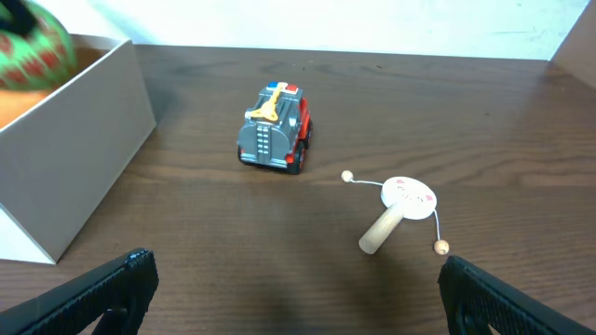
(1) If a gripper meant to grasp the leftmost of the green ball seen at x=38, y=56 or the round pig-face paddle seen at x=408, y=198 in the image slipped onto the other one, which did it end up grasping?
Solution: The round pig-face paddle
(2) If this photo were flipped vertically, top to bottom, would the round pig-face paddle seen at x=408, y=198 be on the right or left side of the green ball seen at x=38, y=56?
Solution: Right
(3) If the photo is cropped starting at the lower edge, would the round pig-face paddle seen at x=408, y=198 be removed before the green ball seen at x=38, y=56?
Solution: Yes
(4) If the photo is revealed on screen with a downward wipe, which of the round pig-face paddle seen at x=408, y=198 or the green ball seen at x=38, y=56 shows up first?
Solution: The green ball
